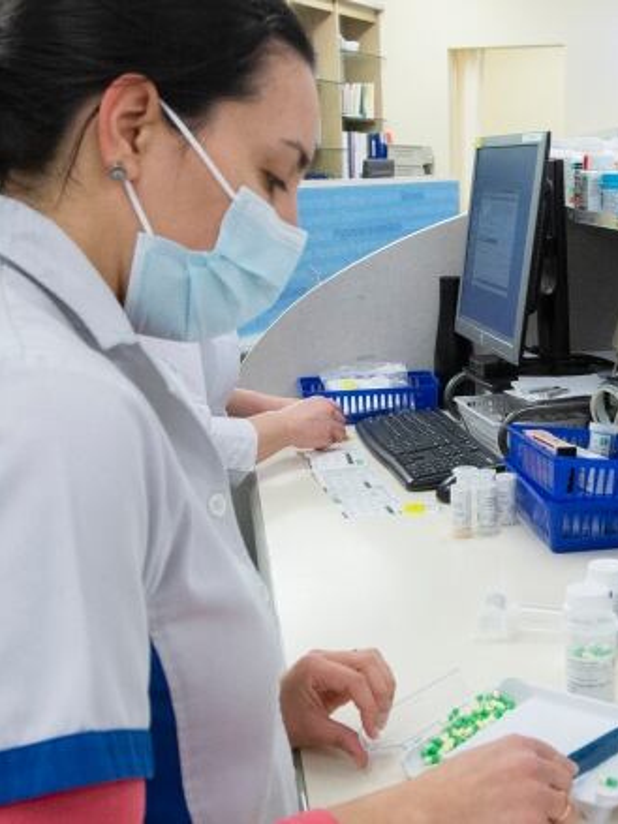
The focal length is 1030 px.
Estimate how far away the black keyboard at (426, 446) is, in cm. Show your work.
Edges: (354, 426), (498, 462)
Actual size ≈ 32.6 cm
Size in pixels = sqrt((498 - 354)^2 + (462 - 426)^2) = 148 px
Depth = focal length * actual size / size in pixels = 1030 * 32.6 / 148 = 226.9 cm
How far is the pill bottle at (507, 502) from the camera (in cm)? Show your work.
Edges: (505, 471), (507, 526)
Actual size ≈ 10.0 cm
Size in pixels = sqrt((507 - 505)^2 + (526 - 471)^2) = 55 px
Depth = focal length * actual size / size in pixels = 1030 * 10.0 / 55 = 187.3 cm
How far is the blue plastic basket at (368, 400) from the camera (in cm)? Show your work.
Edges: (301, 396), (439, 388)
Actual size ≈ 36.2 cm
Size in pixels = sqrt((439 - 301)^2 + (396 - 388)^2) = 138 px
Depth = focal length * actual size / size in pixels = 1030 * 36.2 / 138 = 270.2 cm
